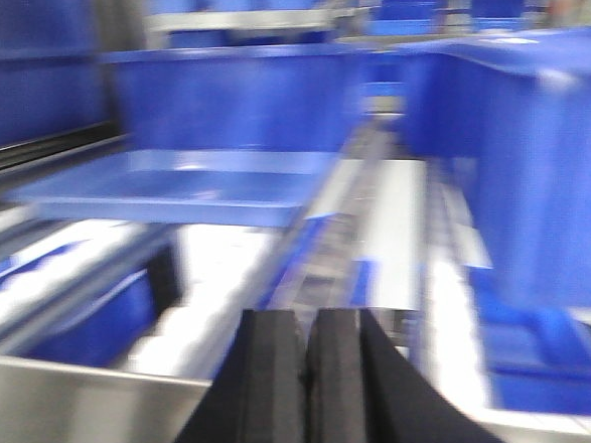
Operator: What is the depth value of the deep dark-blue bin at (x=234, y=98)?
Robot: 70.0 centimetres
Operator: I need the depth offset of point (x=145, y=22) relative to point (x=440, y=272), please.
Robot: 51.8 centimetres
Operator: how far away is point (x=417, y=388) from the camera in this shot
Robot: 8.5 centimetres
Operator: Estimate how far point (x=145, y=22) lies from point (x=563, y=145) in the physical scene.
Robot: 82.5 centimetres
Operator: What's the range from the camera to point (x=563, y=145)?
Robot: 30.2 centimetres
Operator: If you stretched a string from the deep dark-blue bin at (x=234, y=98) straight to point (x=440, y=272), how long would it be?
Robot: 42.1 centimetres
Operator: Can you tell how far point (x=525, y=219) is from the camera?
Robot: 32.6 centimetres
